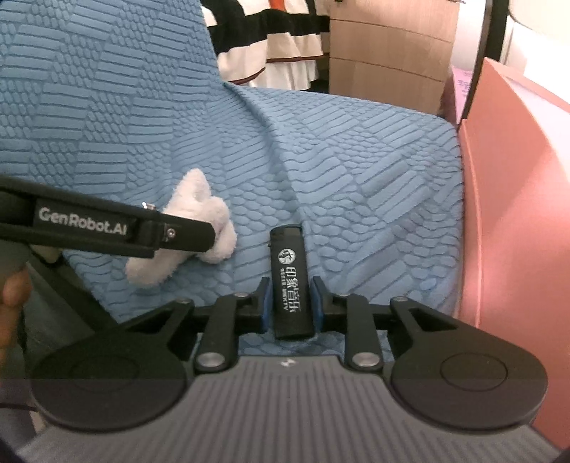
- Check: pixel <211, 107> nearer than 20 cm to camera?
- No
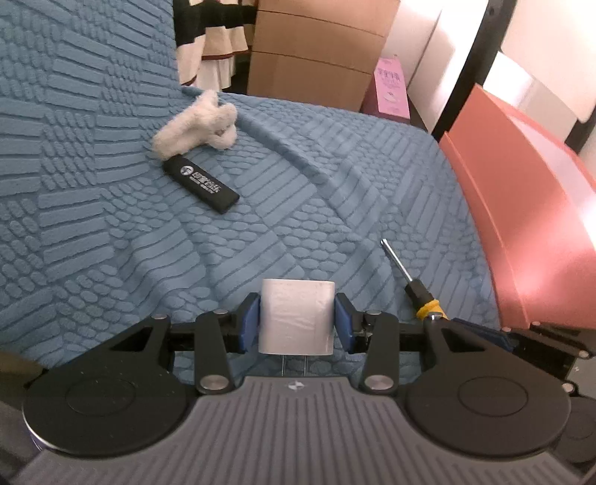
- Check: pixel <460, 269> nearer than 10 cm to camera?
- No
